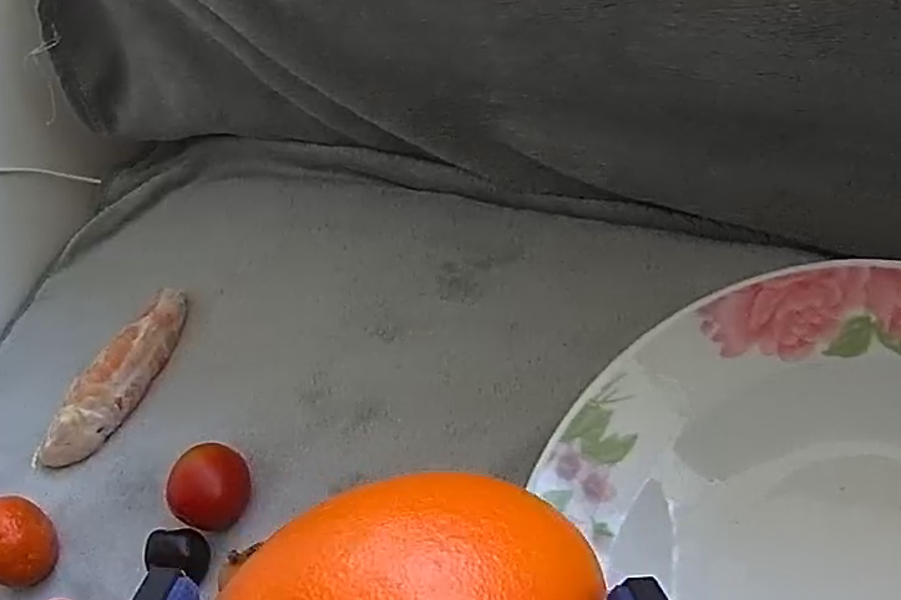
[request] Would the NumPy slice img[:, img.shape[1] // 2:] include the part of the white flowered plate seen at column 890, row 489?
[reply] yes
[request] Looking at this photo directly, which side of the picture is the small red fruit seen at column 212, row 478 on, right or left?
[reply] left
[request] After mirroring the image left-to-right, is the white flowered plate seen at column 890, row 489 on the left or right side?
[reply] left
